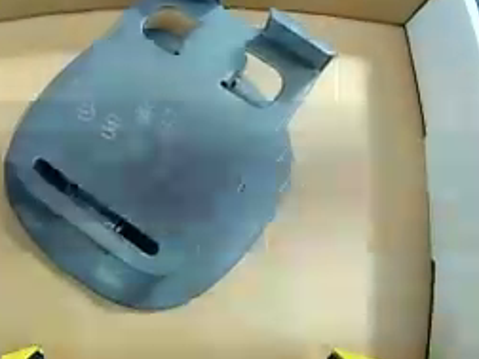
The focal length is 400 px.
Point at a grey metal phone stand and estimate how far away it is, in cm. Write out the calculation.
Position in the image: (149, 173)
Edges: (65, 68), (275, 215)
Span in the image = √((275 − 65)² + (215 − 68)²) = 256 px
Real span ≈ 7.0 cm
Distance from the camera = focal length × real span ÷ span in the image = 400 × 7.0 ÷ 256 = 10.9 cm
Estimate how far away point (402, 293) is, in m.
0.116
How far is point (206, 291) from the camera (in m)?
0.117
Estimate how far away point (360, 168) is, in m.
0.119
